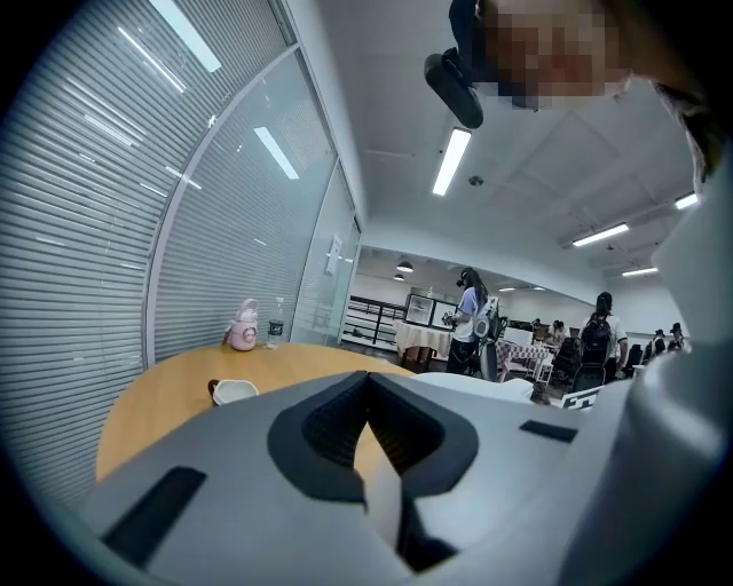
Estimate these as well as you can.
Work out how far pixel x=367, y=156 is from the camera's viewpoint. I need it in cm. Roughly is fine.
The distance from the camera to pixel x=367, y=156 is 237 centimeters.
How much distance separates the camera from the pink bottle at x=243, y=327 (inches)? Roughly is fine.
In this image, the depth of the pink bottle at x=243, y=327 is roughly 22 inches.
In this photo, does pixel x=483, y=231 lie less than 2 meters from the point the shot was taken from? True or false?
false
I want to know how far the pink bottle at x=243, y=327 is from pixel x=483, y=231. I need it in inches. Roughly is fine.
distance from the pink bottle at x=243, y=327 to pixel x=483, y=231 is roughly 176 inches
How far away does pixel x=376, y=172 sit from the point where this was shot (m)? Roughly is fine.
The distance from the camera to pixel x=376, y=172 is 3.02 meters.
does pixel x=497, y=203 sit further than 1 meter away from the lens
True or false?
true
